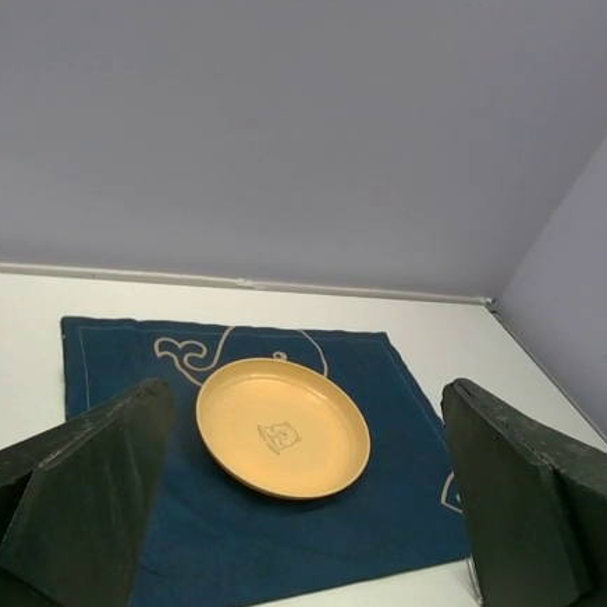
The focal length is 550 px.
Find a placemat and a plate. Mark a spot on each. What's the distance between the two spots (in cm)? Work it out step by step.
Placemat: at (227, 547), depth ≈ 48.7 cm
Plate: at (283, 429), depth ≈ 61.9 cm
Difference in the image plane ≈ 9.1 cm
Depth difference = 61.9 - 48.7 = 13.2 cm
Total distance = √(difference in the image plane² + depth difference²) = √(9.1² + 13.2²) = 16.0 cm
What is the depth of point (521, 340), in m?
1.063
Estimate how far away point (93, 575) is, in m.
0.104
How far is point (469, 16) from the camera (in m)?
0.708
